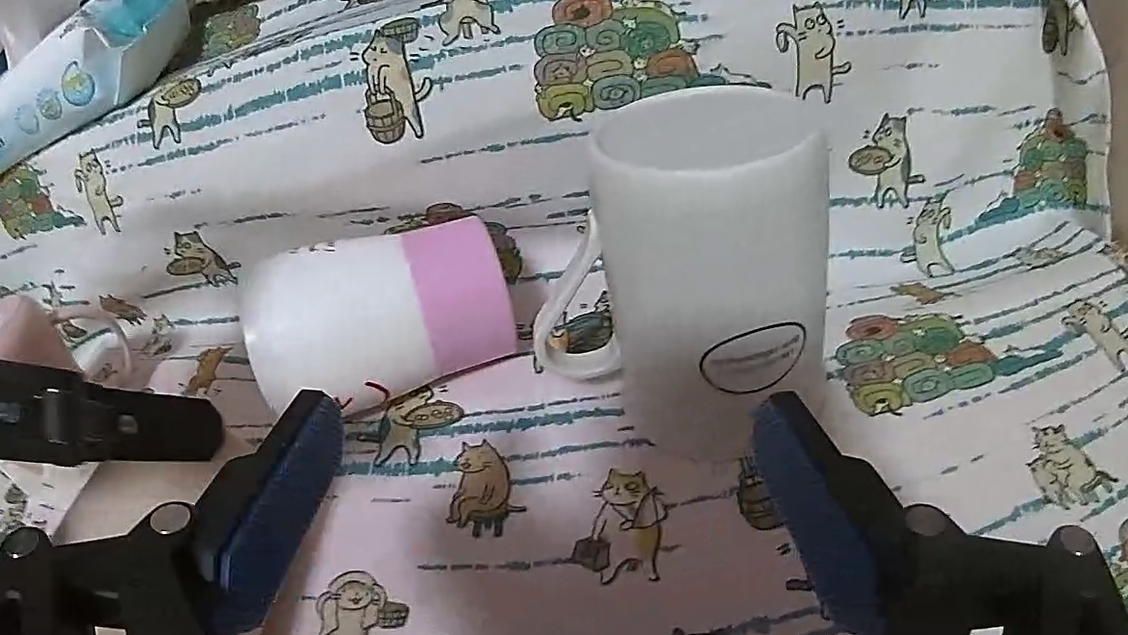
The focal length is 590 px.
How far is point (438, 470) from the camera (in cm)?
21.5
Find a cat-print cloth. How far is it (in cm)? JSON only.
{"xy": [536, 622], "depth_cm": 15.4}
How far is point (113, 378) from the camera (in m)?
0.293
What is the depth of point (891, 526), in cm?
6.7
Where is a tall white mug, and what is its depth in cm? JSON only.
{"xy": [706, 226], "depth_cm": 15.0}
